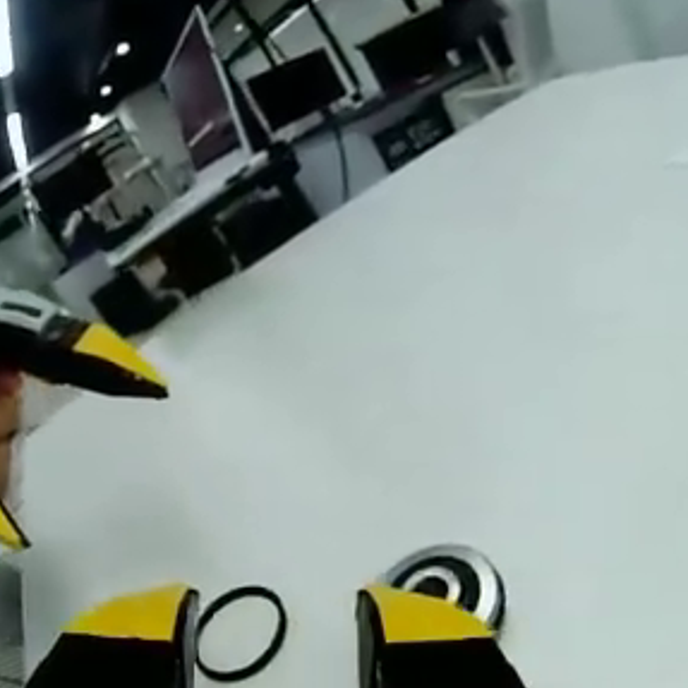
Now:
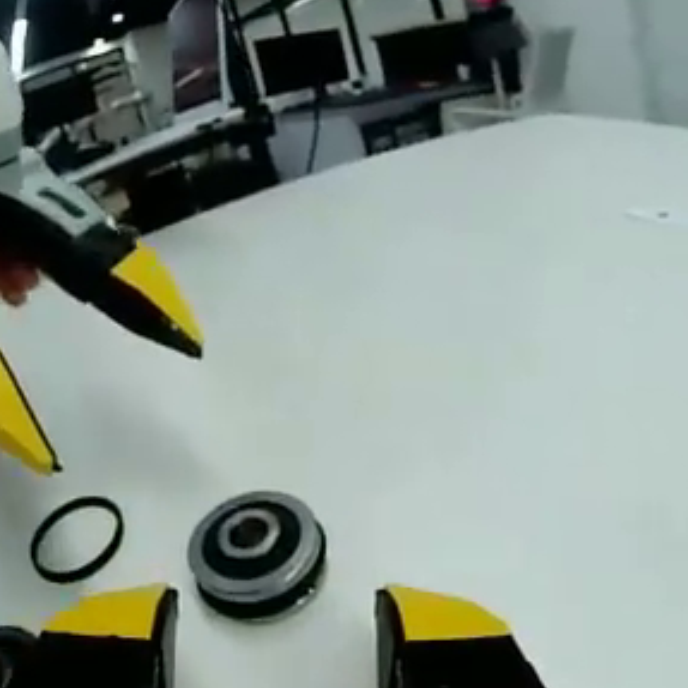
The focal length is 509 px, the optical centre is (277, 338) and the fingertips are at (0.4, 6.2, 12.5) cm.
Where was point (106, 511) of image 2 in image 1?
[264, 600]
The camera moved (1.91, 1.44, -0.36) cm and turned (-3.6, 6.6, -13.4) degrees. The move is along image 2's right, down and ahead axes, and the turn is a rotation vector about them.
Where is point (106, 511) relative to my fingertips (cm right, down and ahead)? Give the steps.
Match in image 1: (264, 600)
Lens distortion: too large to triangulate
Depth ≈ 19.7 cm
Right of the camera ≈ -7.2 cm
Down from the camera ≈ 7.3 cm
From the fingertips = (right, down, depth) − fingertips = (-7.2, 7.3, 19.7) − (0.4, 6.2, 12.5) = (-7.6, 1.1, 7.2) cm
Is that point where the fingertips would close? no
